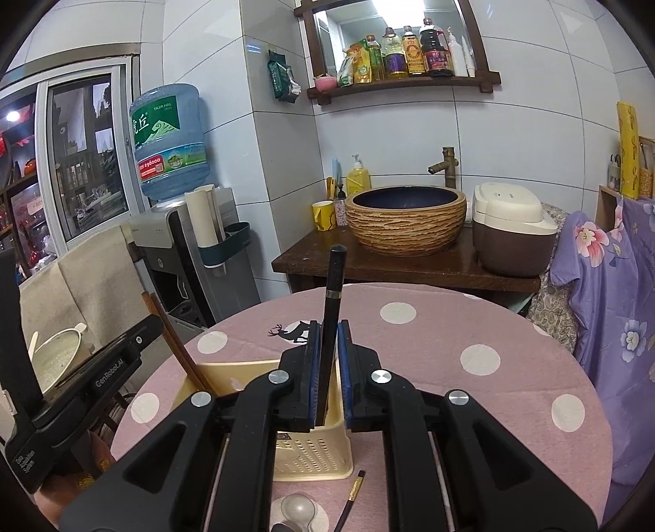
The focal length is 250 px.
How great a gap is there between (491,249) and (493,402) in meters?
0.363

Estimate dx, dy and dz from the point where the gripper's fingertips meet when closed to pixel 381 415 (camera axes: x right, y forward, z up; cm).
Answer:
(1.4, -6.7, -0.7)

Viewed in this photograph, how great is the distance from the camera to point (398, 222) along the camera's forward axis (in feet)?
1.976

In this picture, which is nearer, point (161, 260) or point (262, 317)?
point (262, 317)

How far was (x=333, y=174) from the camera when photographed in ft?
3.307

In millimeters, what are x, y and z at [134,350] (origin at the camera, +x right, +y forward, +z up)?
(-113, 108, -50)

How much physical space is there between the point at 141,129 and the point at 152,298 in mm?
718

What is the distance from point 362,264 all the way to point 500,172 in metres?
0.683

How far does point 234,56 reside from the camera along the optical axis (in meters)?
0.567

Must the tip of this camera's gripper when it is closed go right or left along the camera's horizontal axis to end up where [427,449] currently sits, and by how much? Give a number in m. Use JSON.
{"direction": "right", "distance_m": 0.022}

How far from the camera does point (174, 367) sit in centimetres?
40.0

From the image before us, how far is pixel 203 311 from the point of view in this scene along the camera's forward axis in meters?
0.751

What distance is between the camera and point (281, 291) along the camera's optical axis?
0.944m

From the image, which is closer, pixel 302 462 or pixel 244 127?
pixel 302 462

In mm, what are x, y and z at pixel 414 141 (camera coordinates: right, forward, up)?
(339, 859, 478)

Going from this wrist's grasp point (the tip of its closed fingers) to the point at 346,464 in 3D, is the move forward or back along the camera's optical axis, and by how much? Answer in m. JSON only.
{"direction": "forward", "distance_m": 0.068}

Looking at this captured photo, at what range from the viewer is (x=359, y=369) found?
0.271 ft

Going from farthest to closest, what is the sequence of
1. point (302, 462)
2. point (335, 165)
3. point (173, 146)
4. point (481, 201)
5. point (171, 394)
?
point (335, 165) > point (173, 146) > point (481, 201) > point (171, 394) > point (302, 462)

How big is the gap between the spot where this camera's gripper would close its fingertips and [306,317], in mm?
388

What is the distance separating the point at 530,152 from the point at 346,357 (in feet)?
3.513

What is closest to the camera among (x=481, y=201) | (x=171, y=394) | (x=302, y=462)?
(x=302, y=462)

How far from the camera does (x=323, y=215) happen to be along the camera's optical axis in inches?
38.25

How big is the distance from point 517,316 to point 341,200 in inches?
28.70

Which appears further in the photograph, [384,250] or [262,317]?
[384,250]

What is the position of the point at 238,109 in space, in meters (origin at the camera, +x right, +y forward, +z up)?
(-0.288, 0.663, 0.496)

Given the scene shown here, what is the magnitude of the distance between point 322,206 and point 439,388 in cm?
79.1

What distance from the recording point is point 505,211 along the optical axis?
0.432 m
